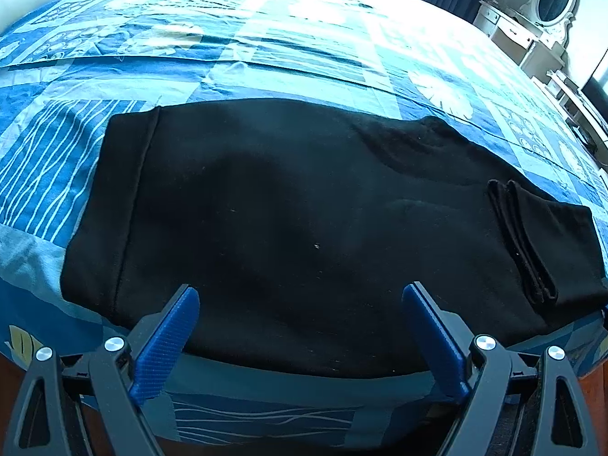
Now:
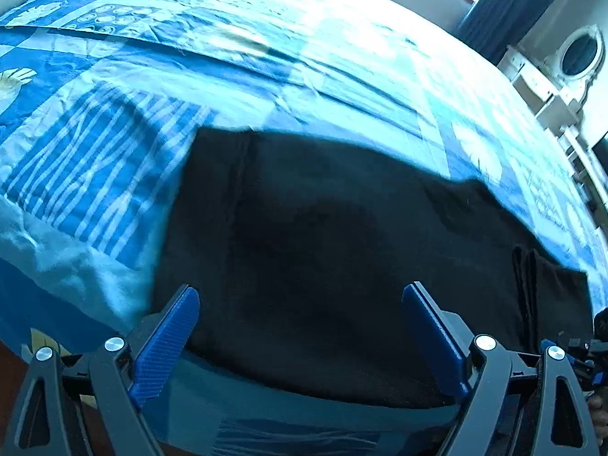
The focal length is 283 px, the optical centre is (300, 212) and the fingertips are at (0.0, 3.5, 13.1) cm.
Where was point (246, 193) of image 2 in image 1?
[150, 164]
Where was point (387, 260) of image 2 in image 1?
[312, 213]
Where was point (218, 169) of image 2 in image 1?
[126, 148]
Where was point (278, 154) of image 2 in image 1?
[185, 123]
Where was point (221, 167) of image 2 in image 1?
[129, 145]
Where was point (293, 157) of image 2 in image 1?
[200, 122]
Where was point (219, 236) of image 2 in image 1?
[123, 205]
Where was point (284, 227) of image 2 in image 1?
[191, 191]
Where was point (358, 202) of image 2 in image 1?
[272, 154]
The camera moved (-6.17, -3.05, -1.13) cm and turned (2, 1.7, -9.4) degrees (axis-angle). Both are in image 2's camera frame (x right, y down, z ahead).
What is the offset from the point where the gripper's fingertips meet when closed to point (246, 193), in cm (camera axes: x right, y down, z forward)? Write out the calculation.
Same point in image 1: (150, 164)
Lens distortion: too large to triangulate
Estimated depth ≈ 17.0 cm
Right of the camera = (x - centre x) × depth / focal length = (246 - 300) × 17.0 / 283 = -3.2 cm
Down from the camera = (y - centre y) × depth / focal length = (193 - 212) × 17.0 / 283 = -1.1 cm
Offset = (right, down, depth) - fingertips = (-3.2, -1.1, 17.0) - (0.0, 3.5, 13.1) = (-3.2, -4.6, 3.9) cm
Is that point where the fingertips would close? no
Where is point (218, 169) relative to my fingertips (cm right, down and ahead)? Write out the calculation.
Same point in image 1: (126, 148)
Lens distortion: too large to triangulate
Estimated depth ≈ 17.2 cm
Right of the camera ≈ -5.2 cm
Down from the camera ≈ -2.7 cm
Offset = (right, down, depth) - fingertips = (-5.2, -2.7, 17.2) - (0.0, 3.5, 13.1) = (-5.2, -6.2, 4.1) cm
Is that point where the fingertips would close? no
